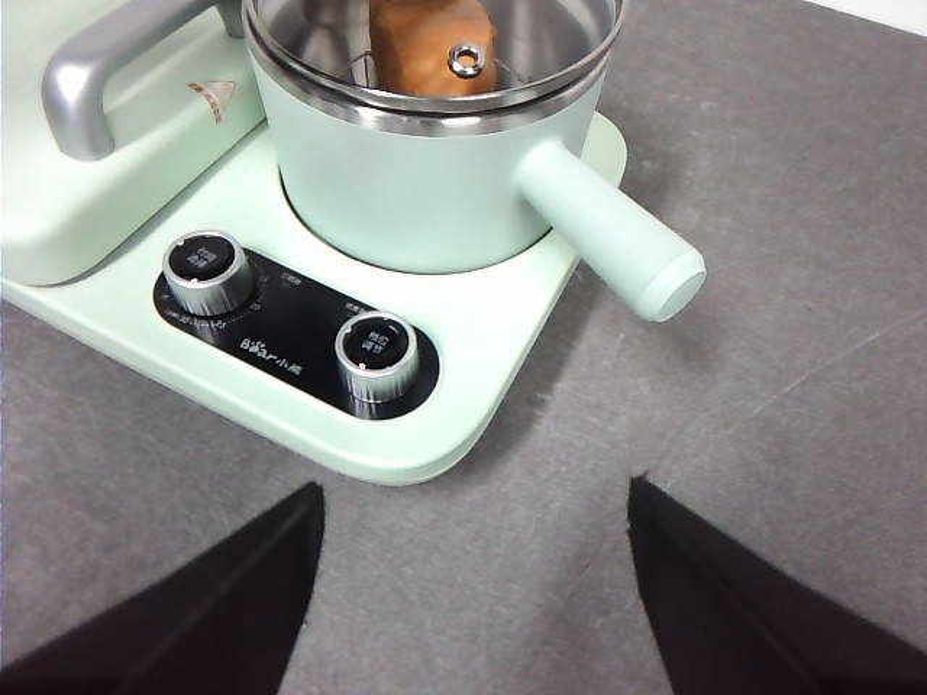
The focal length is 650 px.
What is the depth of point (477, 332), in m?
0.294
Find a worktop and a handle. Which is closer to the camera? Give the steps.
Worktop: at (811, 364), depth ≈ 36.5 cm
Handle: at (609, 233), depth ≈ 24.7 cm
Depths: 24.7 < 36.5
Closer: handle
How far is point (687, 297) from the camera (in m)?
0.245
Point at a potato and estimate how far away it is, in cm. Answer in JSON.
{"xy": [432, 44], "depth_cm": 28.3}
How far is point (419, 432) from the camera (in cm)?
26.4
